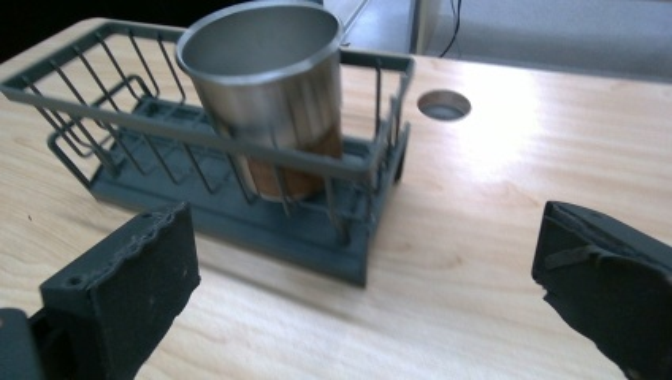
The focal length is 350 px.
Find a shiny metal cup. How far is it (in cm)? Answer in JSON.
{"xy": [260, 59], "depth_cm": 20.0}
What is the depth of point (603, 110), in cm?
30.3
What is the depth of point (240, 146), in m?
0.164
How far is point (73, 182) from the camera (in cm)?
29.1
